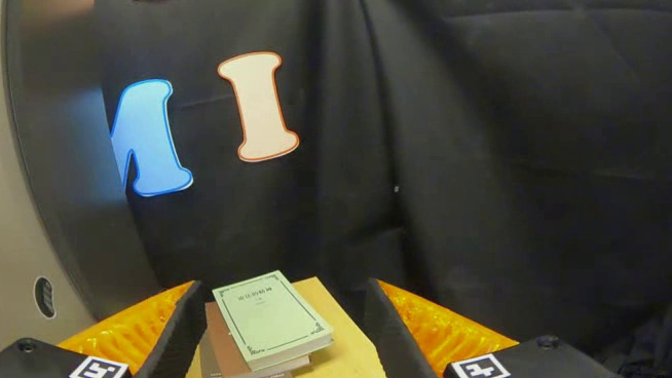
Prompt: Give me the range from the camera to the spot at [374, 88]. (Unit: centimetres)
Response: 38.2 centimetres from the camera.

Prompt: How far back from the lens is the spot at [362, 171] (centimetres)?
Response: 41.4 centimetres or so.

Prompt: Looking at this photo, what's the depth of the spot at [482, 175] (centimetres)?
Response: Somewhere near 32.4 centimetres.

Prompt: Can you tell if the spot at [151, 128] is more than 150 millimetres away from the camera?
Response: Yes.

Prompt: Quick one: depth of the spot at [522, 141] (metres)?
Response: 0.286 metres.

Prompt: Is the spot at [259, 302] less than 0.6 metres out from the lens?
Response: Yes.

